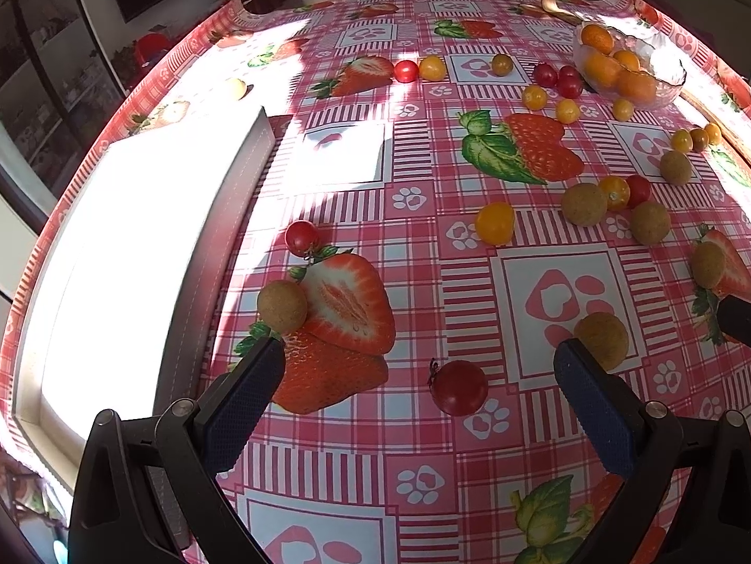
The straight-line distance between the bowl seen at column 651, row 87 and the yellow tomato seen at column 494, row 220 is 8 inches.
